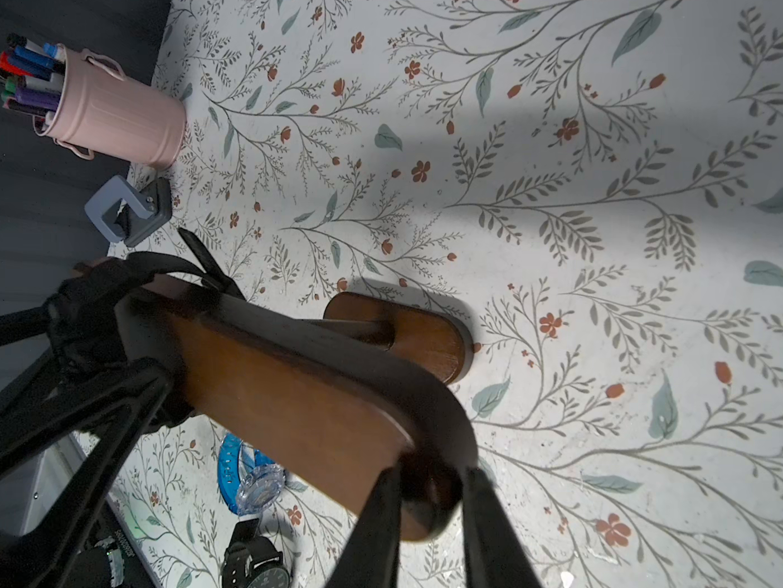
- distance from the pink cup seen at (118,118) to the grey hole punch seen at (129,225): 5.5 inches
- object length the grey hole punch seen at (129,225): 4.4 inches
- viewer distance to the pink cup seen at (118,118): 16.4 inches
